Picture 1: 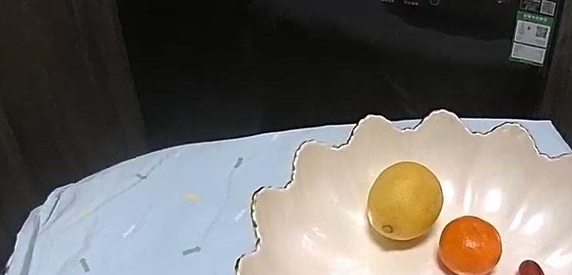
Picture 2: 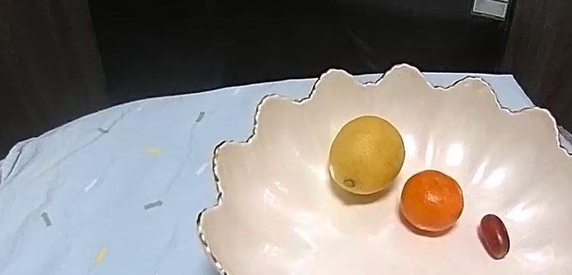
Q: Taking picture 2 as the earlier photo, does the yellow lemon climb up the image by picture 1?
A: no
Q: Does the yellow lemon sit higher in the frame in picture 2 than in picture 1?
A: yes
